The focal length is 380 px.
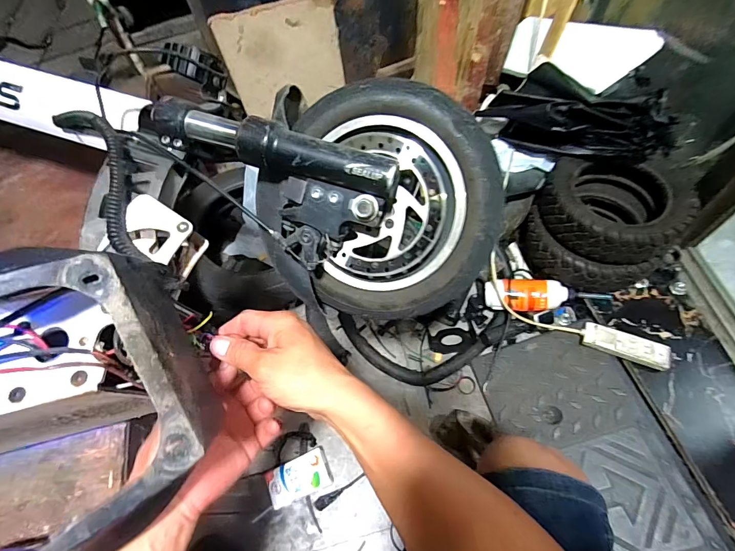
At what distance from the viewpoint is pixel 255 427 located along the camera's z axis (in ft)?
1.29

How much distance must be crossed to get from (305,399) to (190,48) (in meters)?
0.37

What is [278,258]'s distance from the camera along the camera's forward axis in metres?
0.40

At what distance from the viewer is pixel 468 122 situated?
0.36 meters

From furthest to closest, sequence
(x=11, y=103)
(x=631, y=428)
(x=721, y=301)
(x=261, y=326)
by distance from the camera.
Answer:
(x=721, y=301) > (x=631, y=428) > (x=11, y=103) > (x=261, y=326)

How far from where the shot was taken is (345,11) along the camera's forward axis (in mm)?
763

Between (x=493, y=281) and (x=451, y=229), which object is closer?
(x=451, y=229)

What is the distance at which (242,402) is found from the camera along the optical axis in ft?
1.31

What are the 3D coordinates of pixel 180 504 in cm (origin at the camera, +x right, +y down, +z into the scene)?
(-15.8, 19.3, 32.1)

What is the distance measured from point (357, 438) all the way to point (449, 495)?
0.08m

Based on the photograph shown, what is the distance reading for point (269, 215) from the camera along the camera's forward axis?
15.47 inches

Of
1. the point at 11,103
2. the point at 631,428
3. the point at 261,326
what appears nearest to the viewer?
the point at 261,326

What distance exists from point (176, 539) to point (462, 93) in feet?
2.97

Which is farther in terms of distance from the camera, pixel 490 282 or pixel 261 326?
pixel 490 282

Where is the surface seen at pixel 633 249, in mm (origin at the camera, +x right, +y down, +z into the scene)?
(470, -46, 674)

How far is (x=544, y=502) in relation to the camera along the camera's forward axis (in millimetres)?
327

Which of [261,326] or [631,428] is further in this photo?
[631,428]

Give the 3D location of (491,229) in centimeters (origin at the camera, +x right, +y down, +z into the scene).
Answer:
(12.2, -4.5, 37.5)

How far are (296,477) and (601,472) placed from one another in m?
0.54

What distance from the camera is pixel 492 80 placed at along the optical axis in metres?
0.88

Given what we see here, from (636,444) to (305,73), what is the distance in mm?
957

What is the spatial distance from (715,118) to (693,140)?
44 mm

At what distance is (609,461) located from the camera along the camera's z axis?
66.7 cm
